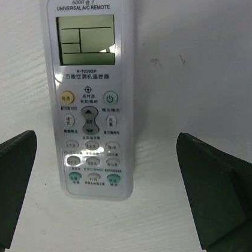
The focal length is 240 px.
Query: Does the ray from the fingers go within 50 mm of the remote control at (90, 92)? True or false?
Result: True
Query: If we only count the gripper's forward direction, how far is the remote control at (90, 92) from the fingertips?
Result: Something like 0.012 m.
